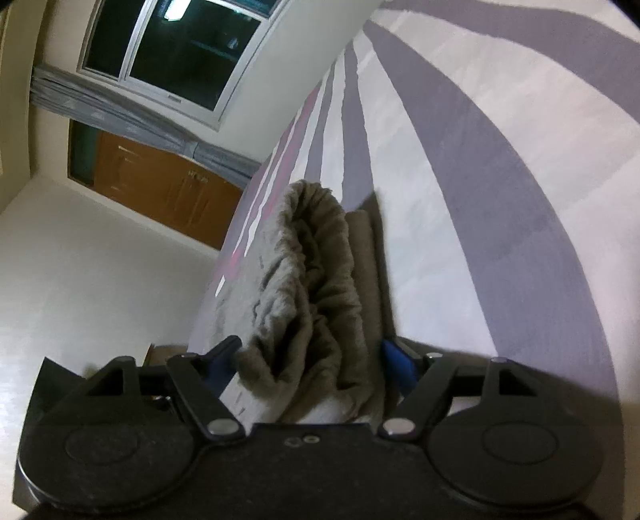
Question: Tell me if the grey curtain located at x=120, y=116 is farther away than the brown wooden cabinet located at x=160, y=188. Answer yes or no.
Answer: no

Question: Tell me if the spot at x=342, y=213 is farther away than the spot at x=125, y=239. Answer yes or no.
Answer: no

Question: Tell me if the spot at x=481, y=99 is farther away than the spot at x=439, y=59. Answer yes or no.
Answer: no

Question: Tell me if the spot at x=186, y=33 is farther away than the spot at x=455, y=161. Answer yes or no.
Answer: yes

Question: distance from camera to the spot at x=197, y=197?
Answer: ~2.29 m

